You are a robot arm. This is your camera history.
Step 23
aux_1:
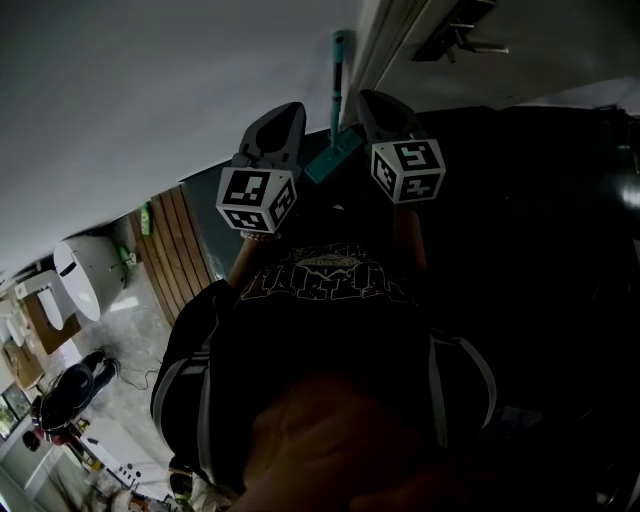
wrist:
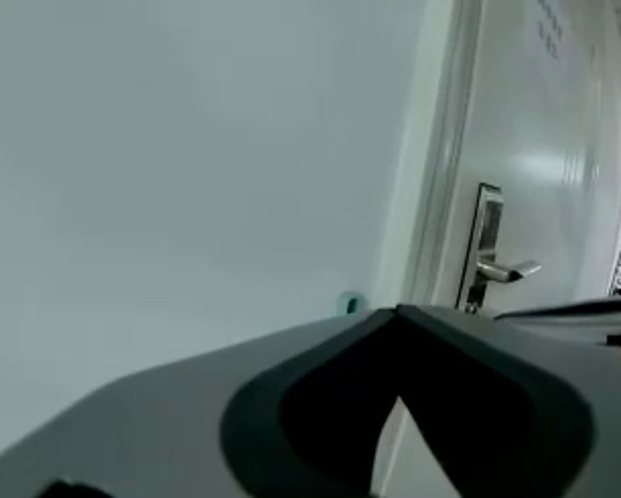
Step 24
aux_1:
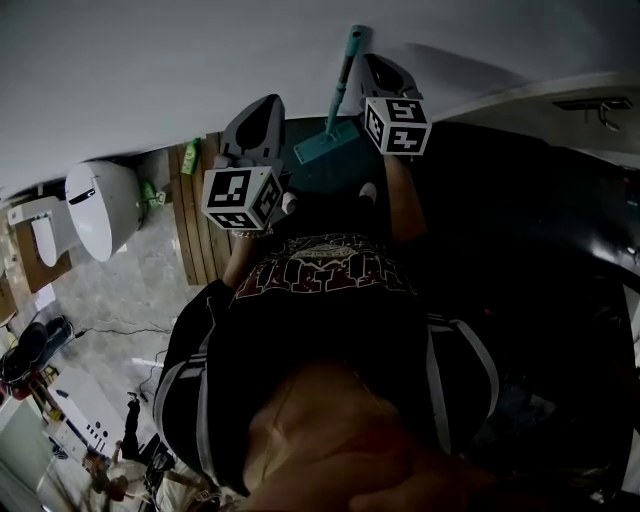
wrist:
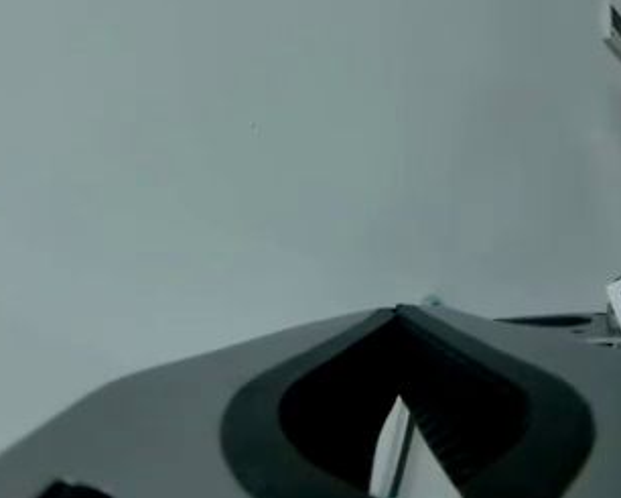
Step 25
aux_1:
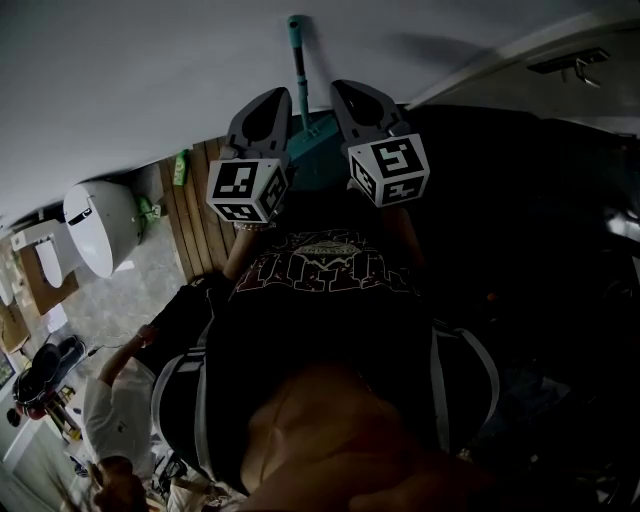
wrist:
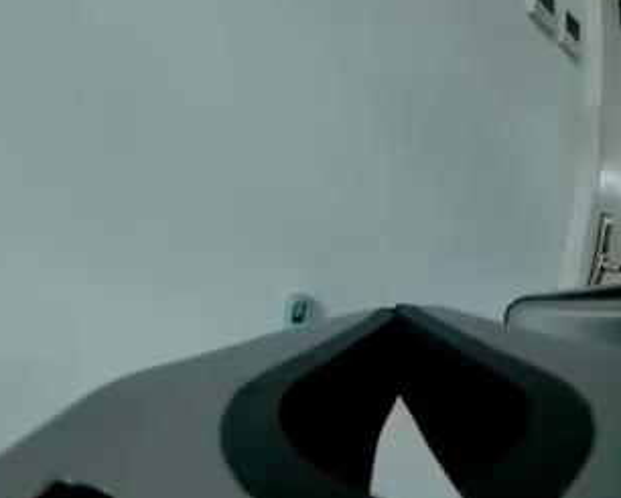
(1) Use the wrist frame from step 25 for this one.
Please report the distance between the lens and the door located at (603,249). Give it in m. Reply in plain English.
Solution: The door located at (603,249) lies at roughly 0.558 meters from the camera.
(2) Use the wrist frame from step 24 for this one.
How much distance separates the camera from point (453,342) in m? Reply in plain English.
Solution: From the lens, point (453,342) is about 0.081 meters away.
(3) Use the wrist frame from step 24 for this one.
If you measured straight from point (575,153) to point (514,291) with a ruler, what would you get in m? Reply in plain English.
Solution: The direct distance between point (575,153) and point (514,291) works out to 0.224 meters.
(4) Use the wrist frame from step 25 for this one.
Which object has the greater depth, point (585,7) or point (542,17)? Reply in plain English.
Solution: Comparing point (542,17) and point (585,7), the more distant object is point (585,7).
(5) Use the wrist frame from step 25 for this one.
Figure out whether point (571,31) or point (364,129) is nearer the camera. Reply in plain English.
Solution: From the camera's viewpoint, the closer of point (364,129) and point (571,31) is point (364,129).
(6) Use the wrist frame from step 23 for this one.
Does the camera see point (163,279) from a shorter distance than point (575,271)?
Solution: Yes.
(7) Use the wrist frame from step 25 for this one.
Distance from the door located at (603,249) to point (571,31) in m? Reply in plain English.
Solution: A string stretched from point (571,31) to the door located at (603,249) would measure 0.544 meters.
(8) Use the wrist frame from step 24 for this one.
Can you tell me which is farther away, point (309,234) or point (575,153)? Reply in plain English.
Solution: Of the pair point (309,234) and point (575,153), the one farther out is point (575,153).
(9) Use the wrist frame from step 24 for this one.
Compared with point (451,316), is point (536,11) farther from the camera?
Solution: Yes.
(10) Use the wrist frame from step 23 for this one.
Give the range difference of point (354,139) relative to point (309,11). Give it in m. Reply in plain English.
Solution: Behind point (309,11), at a greater camera distance, sits point (354,139), by 0.063 meters.
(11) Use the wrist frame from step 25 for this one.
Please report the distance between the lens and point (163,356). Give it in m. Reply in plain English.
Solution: Point (163,356) is at a depth of 0.273 meters.
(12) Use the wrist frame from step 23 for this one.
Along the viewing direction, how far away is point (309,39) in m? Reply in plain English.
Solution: Along the camera's viewing axis, point (309,39) is 0.212 meters out.
